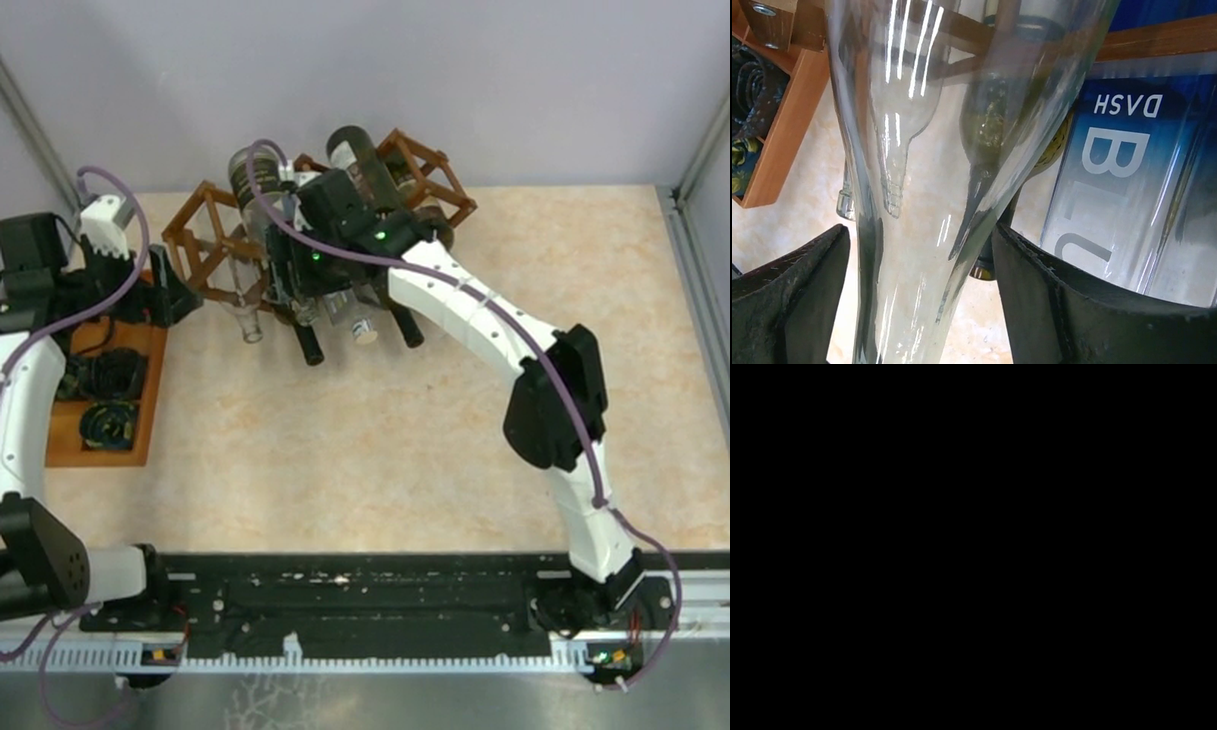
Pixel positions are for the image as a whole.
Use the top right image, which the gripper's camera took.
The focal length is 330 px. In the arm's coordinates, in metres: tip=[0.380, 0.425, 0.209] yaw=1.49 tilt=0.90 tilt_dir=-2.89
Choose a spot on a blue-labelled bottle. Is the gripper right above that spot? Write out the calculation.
Blue-labelled bottle: at (1131, 174)
Spot straight below the gripper: (996, 200)
Offset right in the image ≈ 0.085 m
Offset up in the image ≈ 0.025 m
Image right, in the arm's axes = (cos(yaw), sin(yaw)) = (cos(1.49), sin(1.49)) = (0.081, 0.997)
Image up, in the arm's axes = (-sin(yaw), cos(yaw)) = (-0.997, 0.081)
Move = offset right * image right + offset up * image up = 0.085 * (0.081, 0.997) + 0.025 * (-0.997, 0.081) = (-0.018, 0.087) m
Target = tip + move = (0.380, 0.425) + (-0.018, 0.087) = (0.362, 0.512) m
Length of the move = sqrt((-0.018)^2 + 0.087^2) = 0.089 m
Lined up (within 0.02 m)? 0.089 >= 0.02, so no
